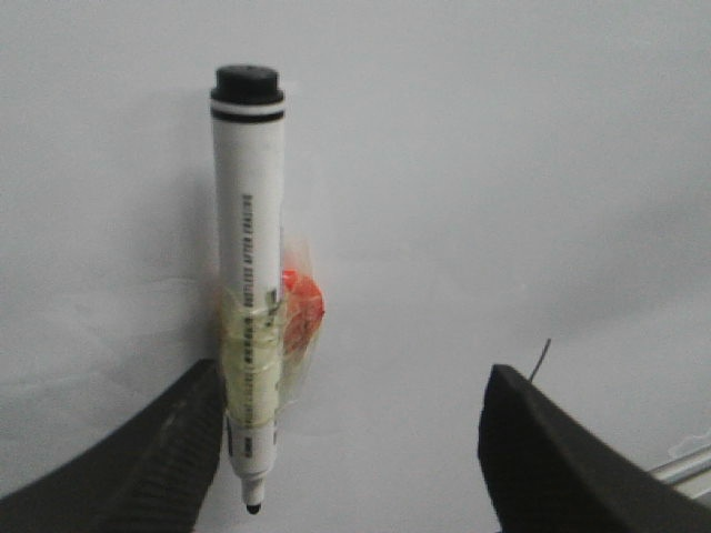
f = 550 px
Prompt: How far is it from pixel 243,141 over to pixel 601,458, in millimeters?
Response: Roughly 88 mm.

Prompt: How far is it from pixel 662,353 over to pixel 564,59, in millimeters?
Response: Roughly 192 mm.

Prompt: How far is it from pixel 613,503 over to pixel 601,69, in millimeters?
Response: Roughly 149 mm.

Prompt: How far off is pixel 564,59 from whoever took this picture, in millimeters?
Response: Pixel 564,59 sits about 170 mm away.

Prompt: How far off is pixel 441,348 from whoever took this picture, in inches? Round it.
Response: 8 in from the camera.

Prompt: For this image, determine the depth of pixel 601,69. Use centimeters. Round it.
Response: Somewhere near 18 cm.

